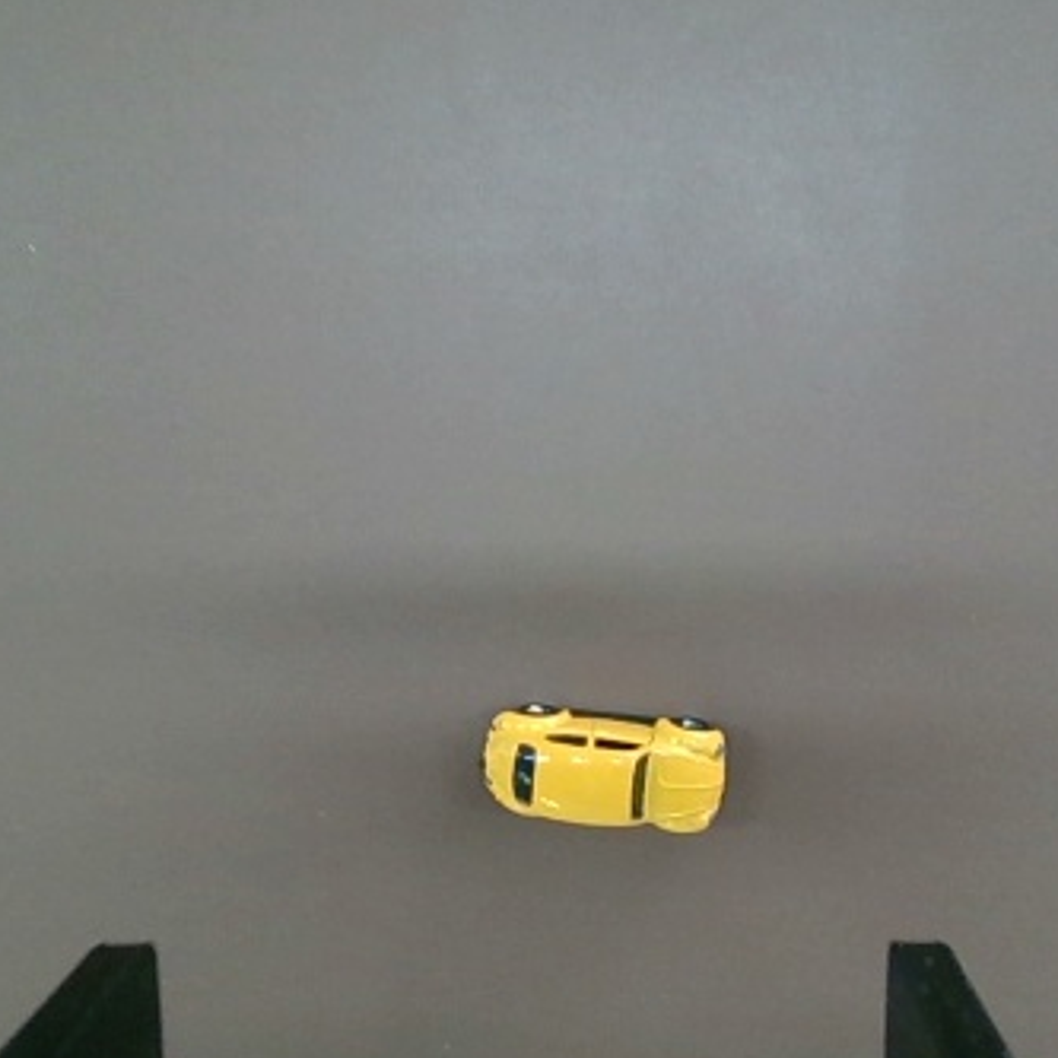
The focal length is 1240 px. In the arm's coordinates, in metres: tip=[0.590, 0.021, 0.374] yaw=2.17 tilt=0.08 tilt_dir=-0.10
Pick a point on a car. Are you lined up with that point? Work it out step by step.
Car: pixel (602, 770)
Where the gripper would land: (625, 514)
Offset right in the image ≈ -0.009 m
Offset up in the image ≈ -0.103 m
Image right, in the arm's axes = (cos(yaw), sin(yaw)) = (cos(2.17), sin(2.17)) = (-0.564, 0.826)
Image up, in the arm's axes = (-sin(yaw), cos(yaw)) = (-0.826, -0.564)
Move = offset right × image right + offset up × image up = -0.009 × (-0.564, 0.826) + (-0.103) × (-0.826, -0.564) = (0.090, 0.051) m
New position = tip + move = (0.590, 0.021) + (0.090, 0.051) = (0.680, 0.072) m
Length of the move = √(0.090² + 0.051²) = 0.103 m
Lined up (within 0.02 m)? 0.103 ≥ 0.02, so no
